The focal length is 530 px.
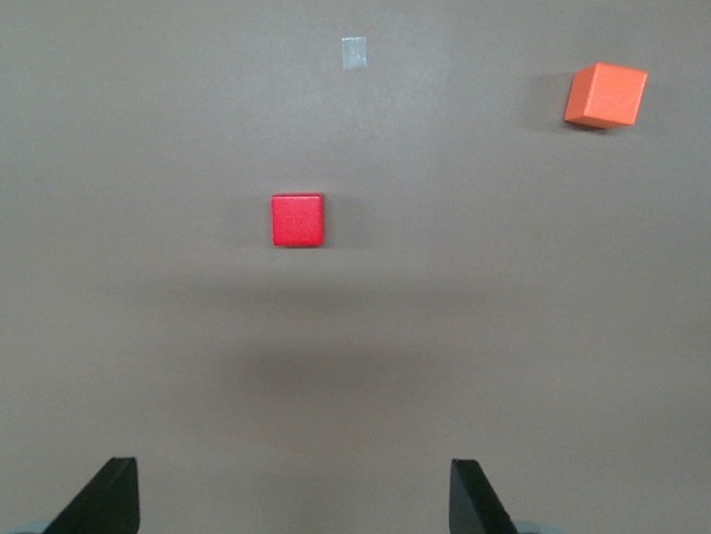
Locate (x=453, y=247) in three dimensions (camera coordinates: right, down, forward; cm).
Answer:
(10.4, -2.1, 57.2)

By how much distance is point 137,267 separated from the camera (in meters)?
0.57

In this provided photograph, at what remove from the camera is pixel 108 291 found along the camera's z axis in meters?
0.57

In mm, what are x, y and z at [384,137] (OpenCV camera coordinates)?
(29, -134, 547)

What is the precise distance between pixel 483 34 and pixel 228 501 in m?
0.59

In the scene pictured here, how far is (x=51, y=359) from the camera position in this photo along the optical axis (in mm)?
587

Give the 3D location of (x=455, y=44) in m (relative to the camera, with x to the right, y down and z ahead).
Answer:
(0.099, -0.222, 0.531)

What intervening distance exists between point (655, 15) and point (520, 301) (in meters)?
0.31

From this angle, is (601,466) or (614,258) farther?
(601,466)

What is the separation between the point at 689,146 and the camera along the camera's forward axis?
55.6 cm

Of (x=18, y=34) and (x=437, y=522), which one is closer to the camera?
(x=18, y=34)

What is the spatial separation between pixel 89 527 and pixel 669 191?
608 mm

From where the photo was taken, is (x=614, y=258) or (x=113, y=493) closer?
(x=113, y=493)

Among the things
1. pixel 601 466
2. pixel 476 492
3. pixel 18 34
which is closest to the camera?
pixel 476 492

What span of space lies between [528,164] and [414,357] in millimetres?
239

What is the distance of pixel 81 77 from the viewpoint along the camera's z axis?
529 mm

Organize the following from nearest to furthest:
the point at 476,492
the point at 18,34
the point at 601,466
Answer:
the point at 476,492, the point at 18,34, the point at 601,466

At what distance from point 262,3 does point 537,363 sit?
18.87 inches

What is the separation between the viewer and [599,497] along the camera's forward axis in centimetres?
63.4

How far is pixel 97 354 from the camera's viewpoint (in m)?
0.59

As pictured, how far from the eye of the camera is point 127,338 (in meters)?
0.58

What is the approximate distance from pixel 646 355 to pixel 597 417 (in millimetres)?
88

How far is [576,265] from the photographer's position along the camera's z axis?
0.58 meters
